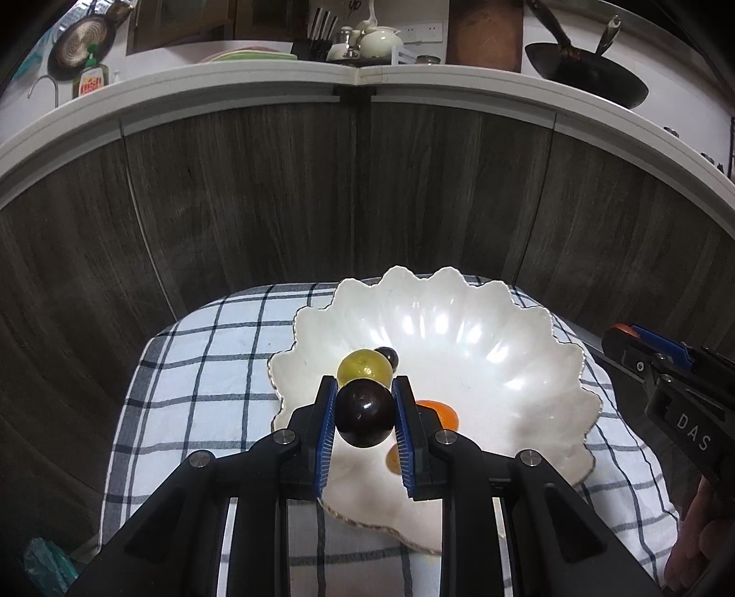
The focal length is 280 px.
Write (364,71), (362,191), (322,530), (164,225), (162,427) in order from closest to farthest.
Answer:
(322,530), (162,427), (164,225), (364,71), (362,191)

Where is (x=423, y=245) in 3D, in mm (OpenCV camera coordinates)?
(125, -136, 560)

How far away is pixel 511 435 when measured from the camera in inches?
8.65

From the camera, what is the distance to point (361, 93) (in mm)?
448

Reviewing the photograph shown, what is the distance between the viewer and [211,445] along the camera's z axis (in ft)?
0.692

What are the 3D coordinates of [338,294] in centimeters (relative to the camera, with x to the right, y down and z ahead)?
(-2.5, -1.8, 28.8)

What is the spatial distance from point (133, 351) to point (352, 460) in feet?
1.245

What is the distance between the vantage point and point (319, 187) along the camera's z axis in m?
0.516

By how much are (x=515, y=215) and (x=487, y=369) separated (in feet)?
0.921

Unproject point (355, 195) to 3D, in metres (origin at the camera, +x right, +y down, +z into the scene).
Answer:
(-0.017, -0.264, 0.602)

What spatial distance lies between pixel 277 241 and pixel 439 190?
31.5cm

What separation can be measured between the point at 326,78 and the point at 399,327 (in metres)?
0.445

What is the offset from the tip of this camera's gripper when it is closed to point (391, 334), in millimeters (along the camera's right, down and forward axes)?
(31, -11, 178)

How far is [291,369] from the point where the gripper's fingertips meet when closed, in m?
0.114

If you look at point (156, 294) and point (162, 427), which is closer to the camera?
point (162, 427)

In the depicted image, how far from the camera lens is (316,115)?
1.379 feet

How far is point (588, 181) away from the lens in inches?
11.34

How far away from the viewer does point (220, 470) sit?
0.203 ft

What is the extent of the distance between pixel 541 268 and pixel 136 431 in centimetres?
61.8

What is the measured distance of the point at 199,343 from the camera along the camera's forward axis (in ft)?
0.998

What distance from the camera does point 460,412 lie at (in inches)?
9.72

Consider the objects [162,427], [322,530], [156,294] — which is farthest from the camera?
[156,294]

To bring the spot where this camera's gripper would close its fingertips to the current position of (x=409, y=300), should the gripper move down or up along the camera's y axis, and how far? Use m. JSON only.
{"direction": "up", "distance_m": 0.048}

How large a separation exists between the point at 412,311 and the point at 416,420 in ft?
0.784

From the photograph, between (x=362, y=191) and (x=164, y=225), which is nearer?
(x=164, y=225)

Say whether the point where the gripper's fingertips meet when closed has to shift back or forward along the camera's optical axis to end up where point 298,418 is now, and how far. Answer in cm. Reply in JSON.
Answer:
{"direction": "back", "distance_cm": 4.4}

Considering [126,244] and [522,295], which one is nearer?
[126,244]
